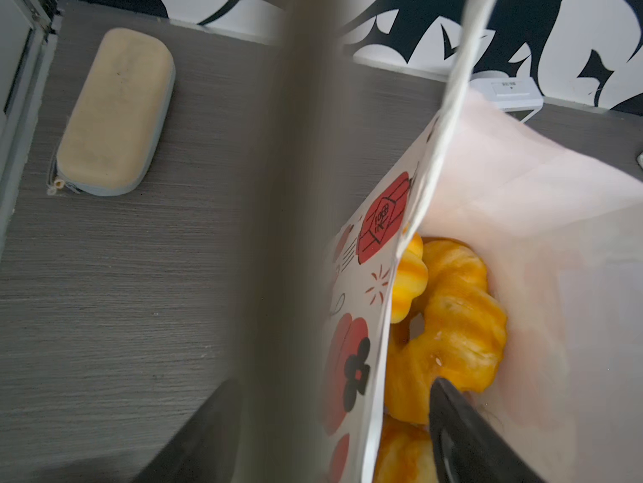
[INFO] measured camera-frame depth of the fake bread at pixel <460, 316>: 20.2 centimeters
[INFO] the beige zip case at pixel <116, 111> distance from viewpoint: 30.3 centimeters
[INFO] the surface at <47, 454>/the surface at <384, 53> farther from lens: the surface at <384, 53>
